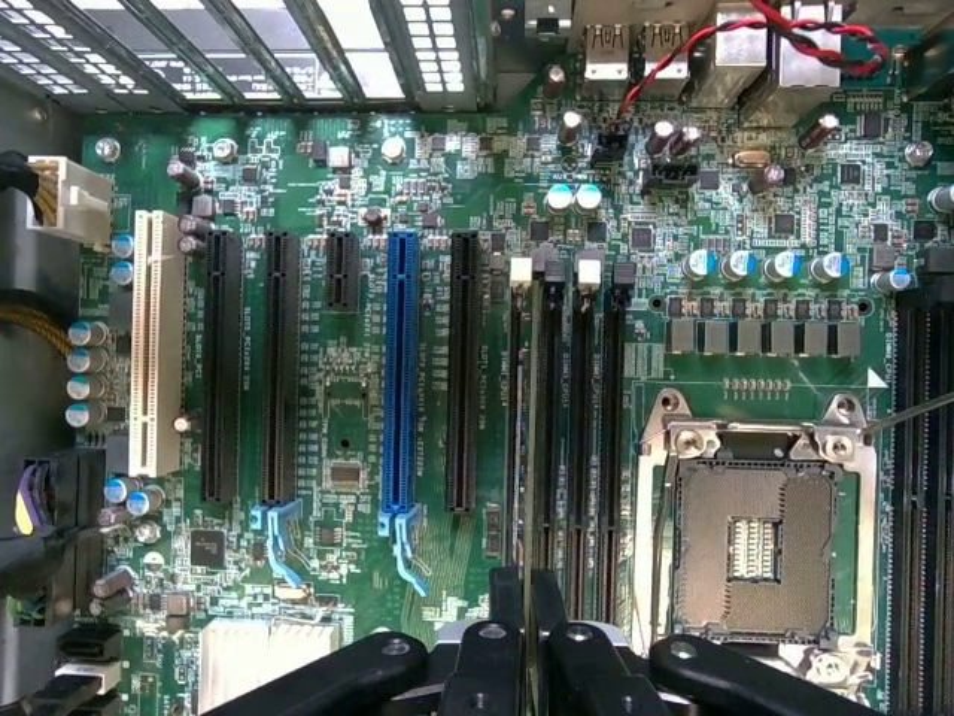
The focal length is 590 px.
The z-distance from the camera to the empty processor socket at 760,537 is 19.0 centimeters.
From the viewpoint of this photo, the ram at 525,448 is 19.4 centimeters away.
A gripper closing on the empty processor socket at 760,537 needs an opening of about 4.9 centimeters.
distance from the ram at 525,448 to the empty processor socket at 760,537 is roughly 8.2 centimeters
